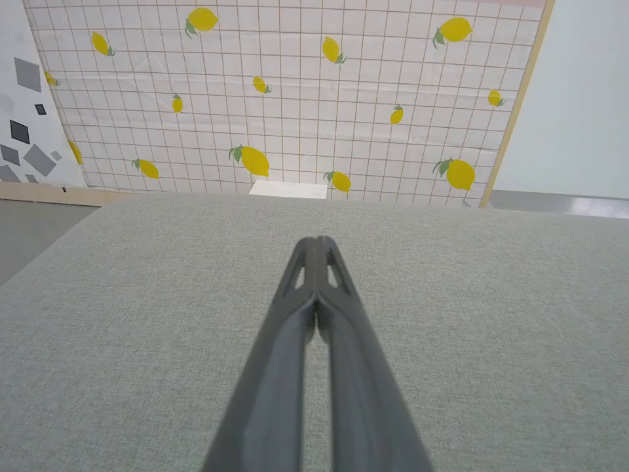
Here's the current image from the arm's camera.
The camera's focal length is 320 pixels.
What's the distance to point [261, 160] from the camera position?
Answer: The camera is 929 mm from point [261, 160].
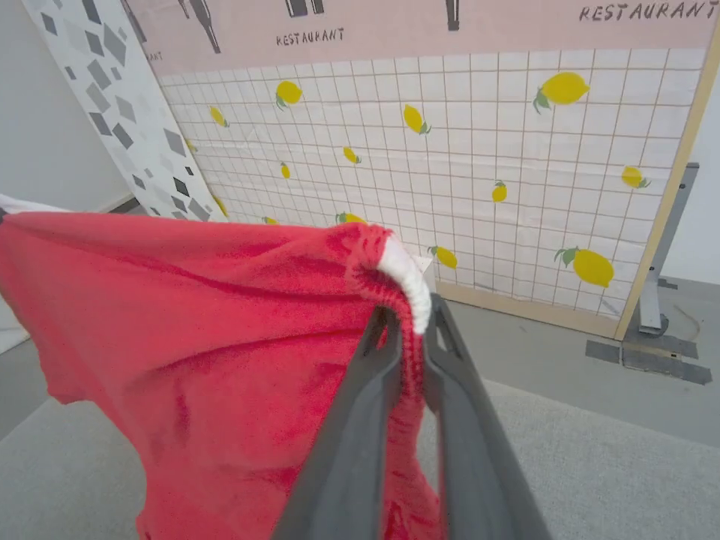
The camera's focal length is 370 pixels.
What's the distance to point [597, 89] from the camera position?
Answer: The camera is 540 mm from point [597, 89].
